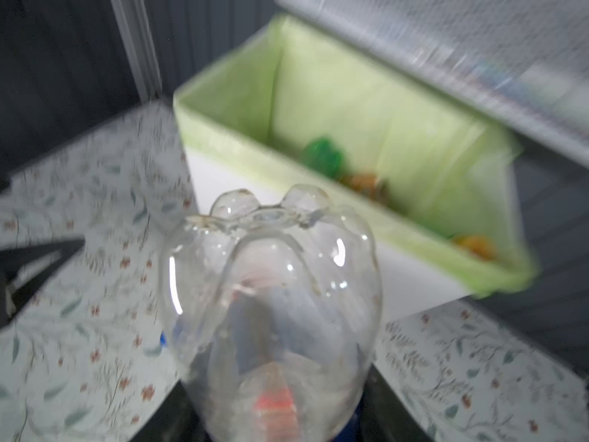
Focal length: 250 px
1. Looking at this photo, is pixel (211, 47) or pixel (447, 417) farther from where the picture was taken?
pixel (211, 47)
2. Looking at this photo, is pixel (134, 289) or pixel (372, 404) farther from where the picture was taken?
pixel (134, 289)
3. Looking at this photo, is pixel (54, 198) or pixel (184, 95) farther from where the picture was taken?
pixel (54, 198)
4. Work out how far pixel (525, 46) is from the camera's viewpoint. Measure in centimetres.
approx. 22.3 cm
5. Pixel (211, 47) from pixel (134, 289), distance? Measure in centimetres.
approx. 46.6 cm
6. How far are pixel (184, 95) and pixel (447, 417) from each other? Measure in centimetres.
approx. 56.3 cm
